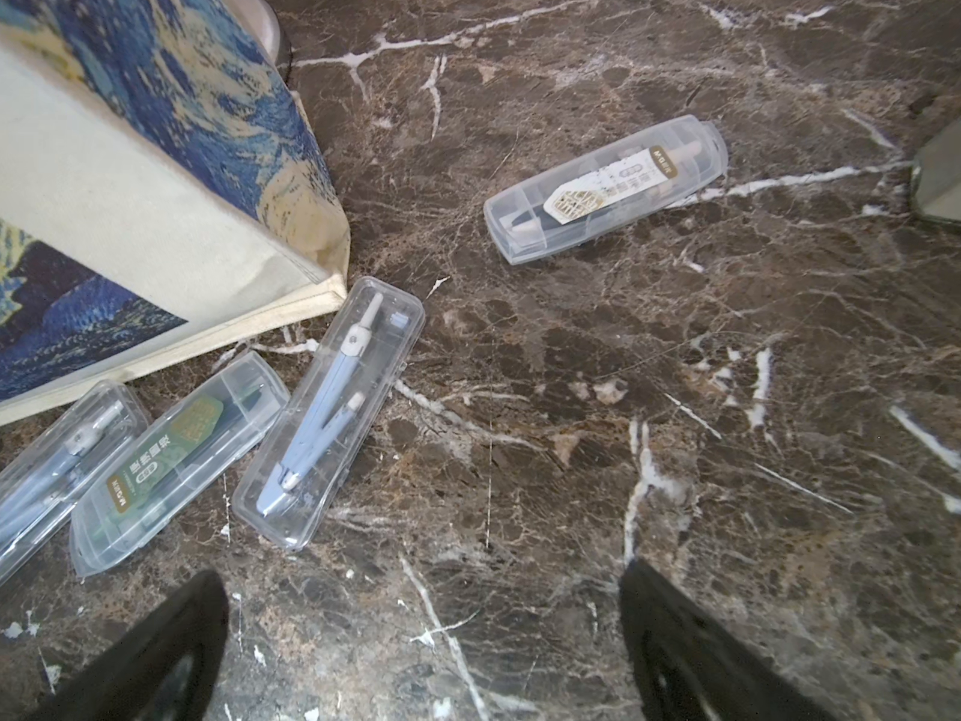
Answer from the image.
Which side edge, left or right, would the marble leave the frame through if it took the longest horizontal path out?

left

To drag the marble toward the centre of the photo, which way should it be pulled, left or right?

left

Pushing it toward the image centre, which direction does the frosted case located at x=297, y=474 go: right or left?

right

